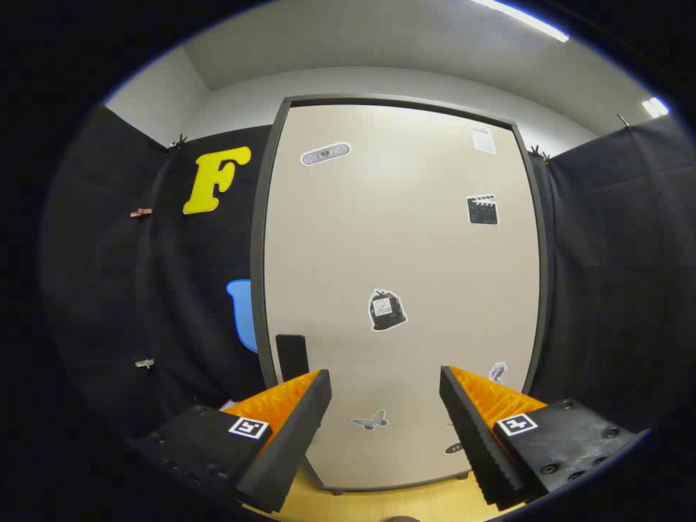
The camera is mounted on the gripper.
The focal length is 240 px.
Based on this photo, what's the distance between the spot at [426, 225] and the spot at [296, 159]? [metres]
0.156 m.
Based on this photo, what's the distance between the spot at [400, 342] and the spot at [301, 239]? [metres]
0.146 m.
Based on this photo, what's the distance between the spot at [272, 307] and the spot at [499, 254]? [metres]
0.239 m.
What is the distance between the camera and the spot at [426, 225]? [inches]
8.6 in.
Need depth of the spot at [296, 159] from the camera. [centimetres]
22.7 cm.
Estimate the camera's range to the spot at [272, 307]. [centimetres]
21.5 cm.
